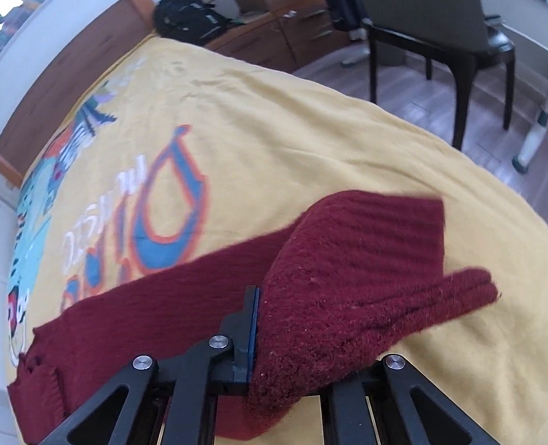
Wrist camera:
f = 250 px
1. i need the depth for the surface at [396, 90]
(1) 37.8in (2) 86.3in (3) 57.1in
1
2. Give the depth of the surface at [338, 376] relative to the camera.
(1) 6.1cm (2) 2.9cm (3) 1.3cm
1
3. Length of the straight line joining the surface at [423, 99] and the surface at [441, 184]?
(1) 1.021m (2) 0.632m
1
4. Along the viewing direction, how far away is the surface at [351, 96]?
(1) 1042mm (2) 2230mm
1
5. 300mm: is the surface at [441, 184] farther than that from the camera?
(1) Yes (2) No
2
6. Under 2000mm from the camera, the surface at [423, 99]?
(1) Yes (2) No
1
